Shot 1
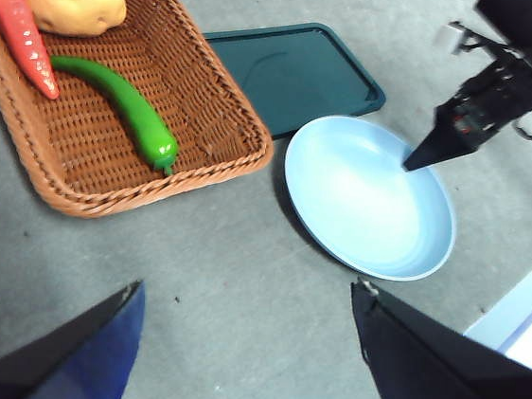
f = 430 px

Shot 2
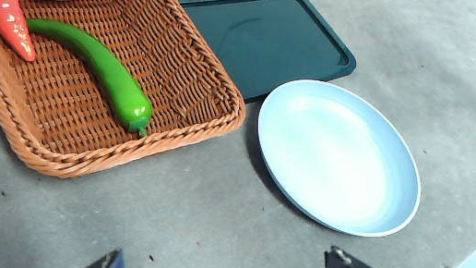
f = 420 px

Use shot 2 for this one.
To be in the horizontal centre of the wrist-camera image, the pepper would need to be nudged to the right.
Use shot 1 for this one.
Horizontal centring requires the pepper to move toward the right.
